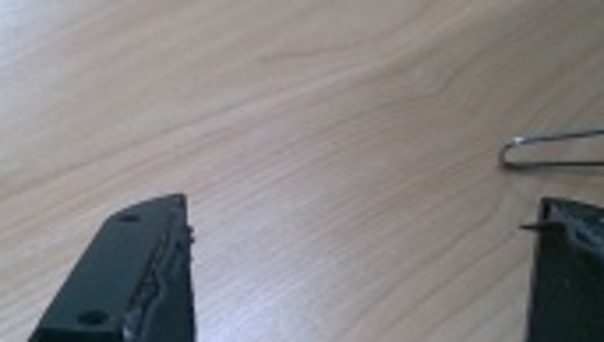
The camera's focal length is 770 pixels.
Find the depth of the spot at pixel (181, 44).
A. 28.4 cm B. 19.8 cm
A. 28.4 cm
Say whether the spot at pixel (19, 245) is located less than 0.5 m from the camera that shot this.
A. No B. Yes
B. Yes
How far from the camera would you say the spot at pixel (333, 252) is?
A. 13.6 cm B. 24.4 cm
B. 24.4 cm
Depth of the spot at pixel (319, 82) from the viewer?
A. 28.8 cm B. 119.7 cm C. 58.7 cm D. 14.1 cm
A. 28.8 cm
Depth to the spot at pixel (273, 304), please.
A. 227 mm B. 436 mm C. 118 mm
A. 227 mm
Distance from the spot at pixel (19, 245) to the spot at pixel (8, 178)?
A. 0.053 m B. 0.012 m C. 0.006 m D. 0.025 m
D. 0.025 m
